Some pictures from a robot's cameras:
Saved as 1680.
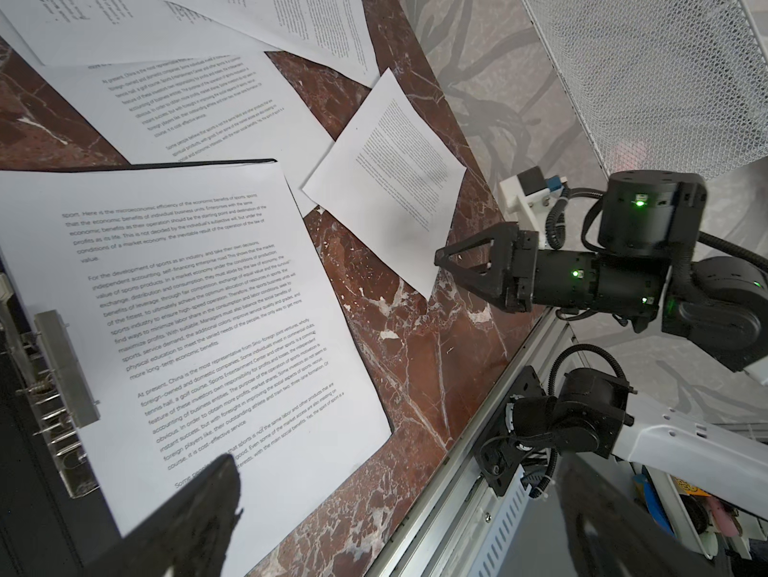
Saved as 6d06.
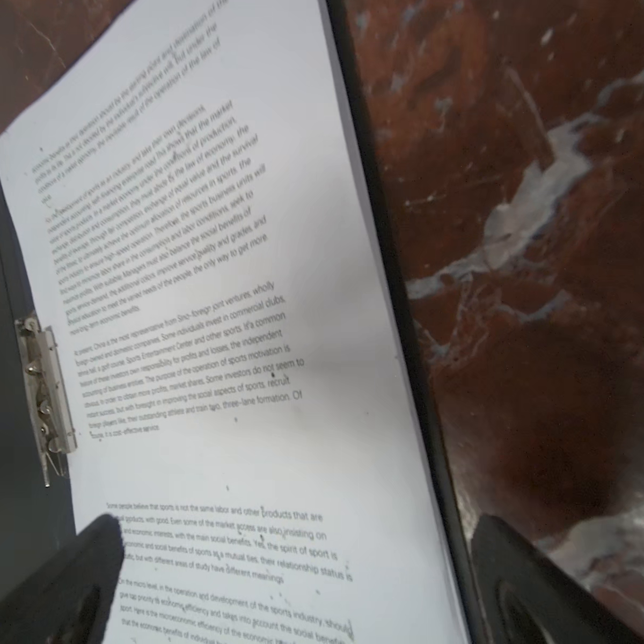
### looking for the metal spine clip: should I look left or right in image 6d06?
Left.

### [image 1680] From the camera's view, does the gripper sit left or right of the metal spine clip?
Right.

